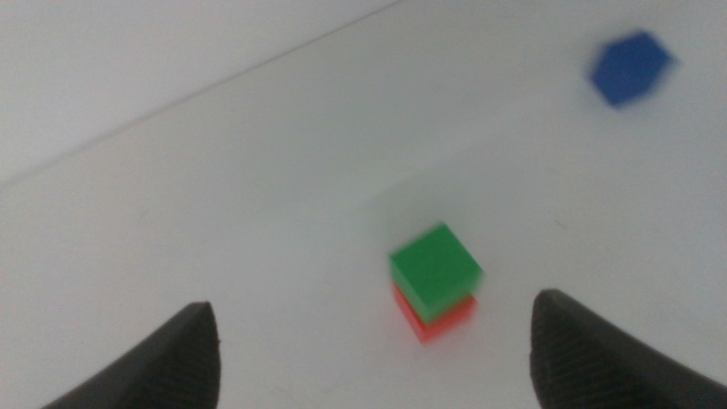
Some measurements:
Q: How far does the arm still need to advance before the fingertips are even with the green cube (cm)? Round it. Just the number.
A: 23
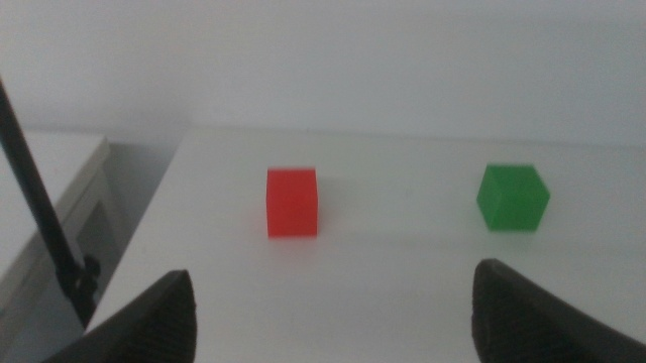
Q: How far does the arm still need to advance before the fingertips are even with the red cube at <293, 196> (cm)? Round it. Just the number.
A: 31
